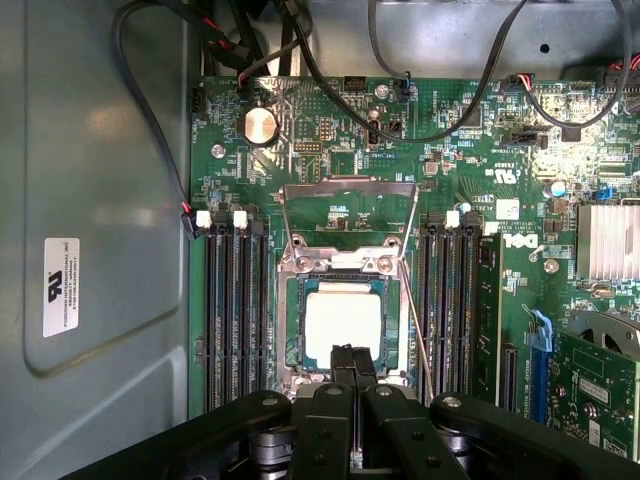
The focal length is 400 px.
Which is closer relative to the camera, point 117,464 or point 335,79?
point 117,464

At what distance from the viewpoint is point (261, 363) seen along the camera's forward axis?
0.756 ft

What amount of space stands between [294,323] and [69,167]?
14.2 cm

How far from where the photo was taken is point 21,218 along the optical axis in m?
0.11

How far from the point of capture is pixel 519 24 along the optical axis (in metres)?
0.24

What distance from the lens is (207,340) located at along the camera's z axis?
229 millimetres

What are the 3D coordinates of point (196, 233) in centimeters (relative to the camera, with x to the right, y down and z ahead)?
(-6.9, -0.6, 22.2)

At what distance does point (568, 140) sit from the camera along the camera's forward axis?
0.23 metres

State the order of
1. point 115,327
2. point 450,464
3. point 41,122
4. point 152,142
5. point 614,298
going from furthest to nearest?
point 614,298 → point 152,142 → point 115,327 → point 41,122 → point 450,464

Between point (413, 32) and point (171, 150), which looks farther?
point (413, 32)

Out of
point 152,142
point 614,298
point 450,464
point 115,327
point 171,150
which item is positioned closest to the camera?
point 450,464

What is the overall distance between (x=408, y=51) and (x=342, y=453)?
0.761 feet

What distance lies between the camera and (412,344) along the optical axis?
229 mm

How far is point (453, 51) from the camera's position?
0.24m

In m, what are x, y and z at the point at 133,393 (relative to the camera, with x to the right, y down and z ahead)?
(-0.083, 0.067, 0.175)

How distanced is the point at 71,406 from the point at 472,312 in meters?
0.20

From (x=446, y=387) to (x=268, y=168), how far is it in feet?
0.54

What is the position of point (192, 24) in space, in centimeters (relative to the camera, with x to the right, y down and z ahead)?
(-5.6, -9.6, 17.1)

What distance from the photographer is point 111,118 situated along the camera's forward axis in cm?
15.0

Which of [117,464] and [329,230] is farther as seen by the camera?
[329,230]

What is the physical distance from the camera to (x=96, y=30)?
0.14m

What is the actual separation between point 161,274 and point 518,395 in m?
0.21

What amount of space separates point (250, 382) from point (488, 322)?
5.44 inches
